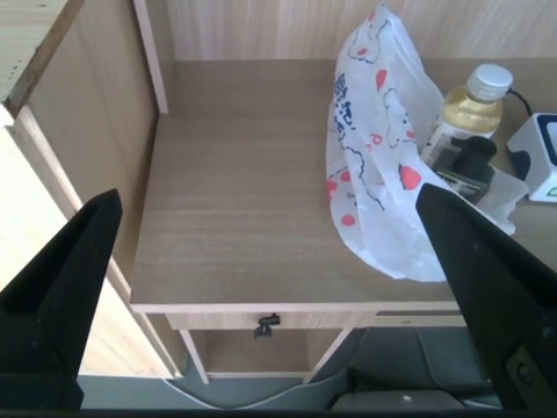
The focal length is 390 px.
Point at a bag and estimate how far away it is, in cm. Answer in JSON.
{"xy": [388, 100], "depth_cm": 44.3}
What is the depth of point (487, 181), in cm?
43.5
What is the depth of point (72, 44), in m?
0.36
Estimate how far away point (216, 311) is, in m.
0.47
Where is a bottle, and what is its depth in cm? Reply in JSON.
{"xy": [470, 115], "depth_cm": 43.7}
